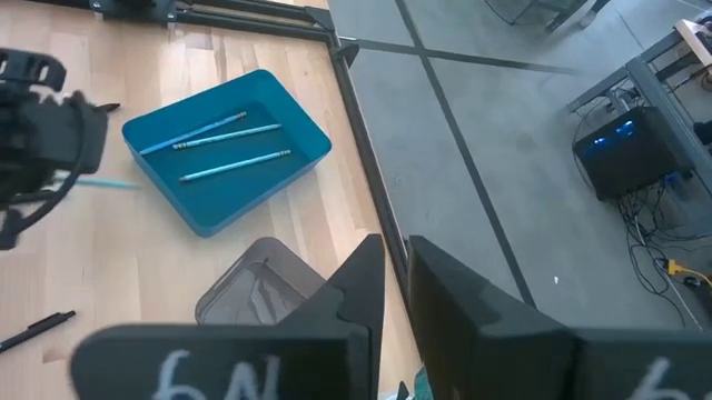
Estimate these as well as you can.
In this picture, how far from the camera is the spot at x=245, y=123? 63 cm
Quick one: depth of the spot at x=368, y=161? 69 cm
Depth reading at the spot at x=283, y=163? 62 cm
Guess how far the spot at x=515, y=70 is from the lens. 284 cm
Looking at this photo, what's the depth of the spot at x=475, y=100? 245 cm
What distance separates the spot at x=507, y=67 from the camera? 282 cm
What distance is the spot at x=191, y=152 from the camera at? 56 cm
